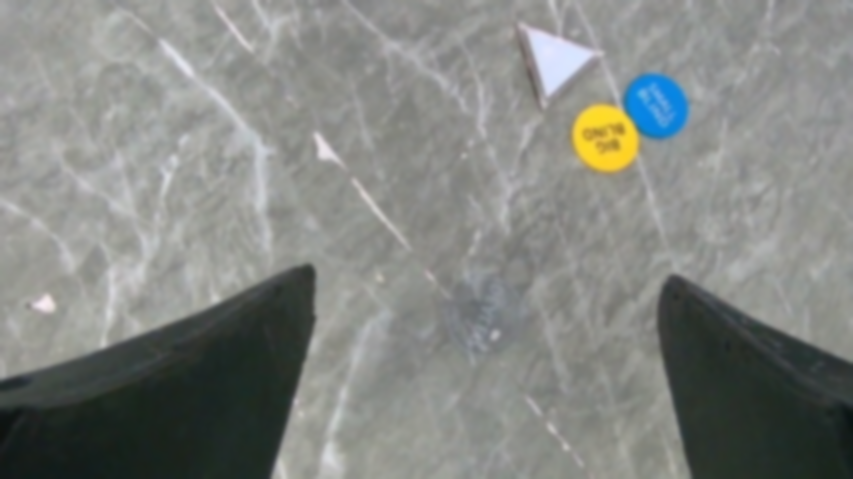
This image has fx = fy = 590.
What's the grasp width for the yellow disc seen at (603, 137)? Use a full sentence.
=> The yellow disc seen at (603, 137) is approximately 51 mm in width.
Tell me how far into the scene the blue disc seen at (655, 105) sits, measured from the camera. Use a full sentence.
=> The distance between the lens and the blue disc seen at (655, 105) is 440 mm.
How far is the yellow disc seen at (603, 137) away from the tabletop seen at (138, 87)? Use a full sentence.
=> The 3D distance between the yellow disc seen at (603, 137) and the tabletop seen at (138, 87) comes to 307 mm.
